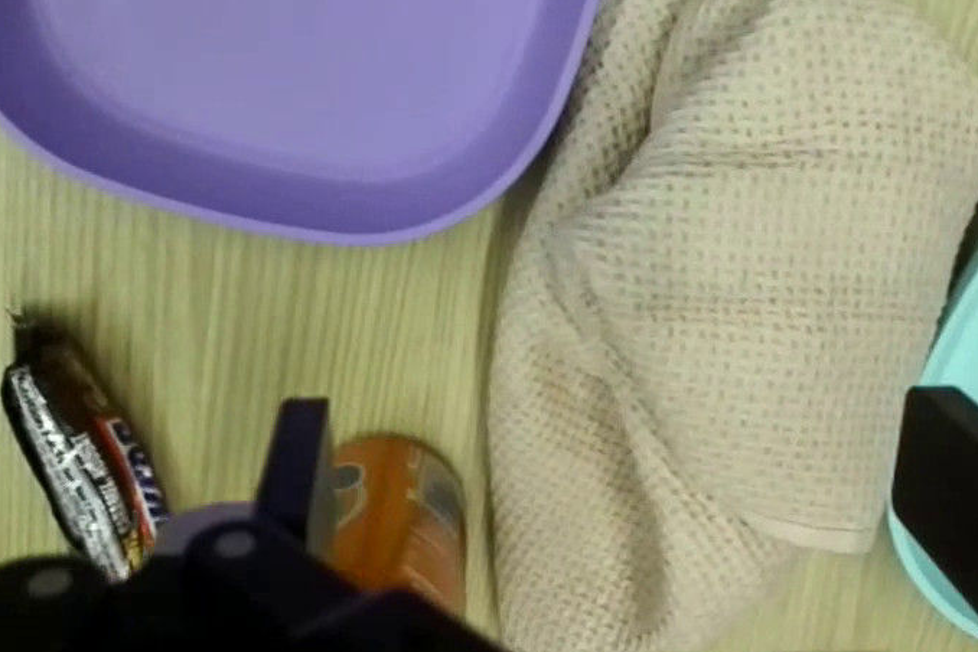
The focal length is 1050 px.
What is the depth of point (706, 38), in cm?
28.3
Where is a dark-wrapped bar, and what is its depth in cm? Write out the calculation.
Position in the image: (85, 452)
Opposite edges: (32, 468), (123, 415)
Size in the image = √((123 − 32)² + (468 − 415)²) = 105 px
Physical size ≈ 3.2 cm
Depth = focal length × physical size ÷ size in the image = 1050 × 3.2 ÷ 105 = 32.0 cm
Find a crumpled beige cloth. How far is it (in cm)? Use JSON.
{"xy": [753, 241], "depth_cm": 26.3}
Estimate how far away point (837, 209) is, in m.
0.268
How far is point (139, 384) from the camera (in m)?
0.353
